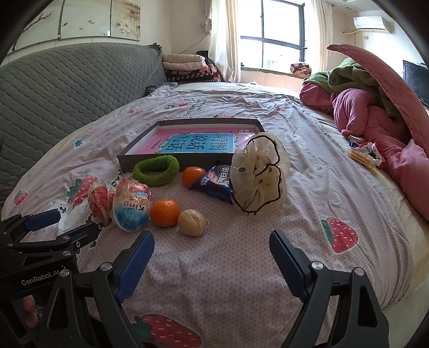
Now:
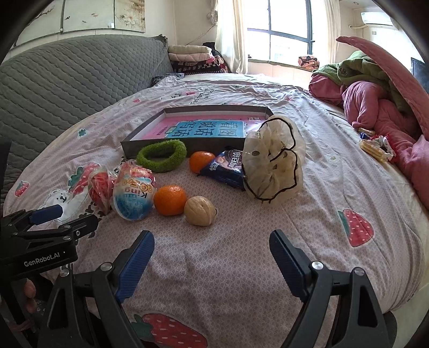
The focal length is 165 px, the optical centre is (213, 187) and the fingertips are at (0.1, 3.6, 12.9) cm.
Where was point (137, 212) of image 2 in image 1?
[135, 224]
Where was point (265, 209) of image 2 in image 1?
[251, 220]
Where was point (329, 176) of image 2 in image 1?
[315, 186]
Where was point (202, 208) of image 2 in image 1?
[194, 220]
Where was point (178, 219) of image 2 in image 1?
[172, 230]
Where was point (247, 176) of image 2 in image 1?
[234, 190]
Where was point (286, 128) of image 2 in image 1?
[271, 144]
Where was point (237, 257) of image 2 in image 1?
[225, 263]
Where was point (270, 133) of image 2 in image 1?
[256, 149]
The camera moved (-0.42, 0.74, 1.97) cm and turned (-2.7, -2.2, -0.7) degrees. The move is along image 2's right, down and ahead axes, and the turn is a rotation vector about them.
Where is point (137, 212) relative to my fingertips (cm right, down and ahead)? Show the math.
Same point in image 1: (135, 224)
Lens distortion: too large to triangulate
Depth ≈ 17.1 cm
Right of the camera ≈ -8.5 cm
Down from the camera ≈ 2.8 cm
Offset = (right, down, depth) - fingertips = (-8.5, 2.8, 17.1) - (0.1, 3.6, 12.9) = (-8.6, -0.8, 4.2) cm
Between the fingers? no
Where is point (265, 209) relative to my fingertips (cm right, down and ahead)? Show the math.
Same point in image 1: (251, 220)
Lens distortion: small
Corrected for the turn = (251, 220) rotated by (2.7, 2.2, 0.7) degrees = (257, 213)
Parallax in x = 257 - 265 = -8 px, too small to triangulate
Depth ≈ 18.2 cm
Right of the camera ≈ 6.0 cm
Down from the camera ≈ 2.6 cm
Offset = (right, down, depth) - fingertips = (6.0, 2.6, 18.2) - (0.1, 3.6, 12.9) = (5.9, -1.0, 5.3) cm
Between the fingers? no
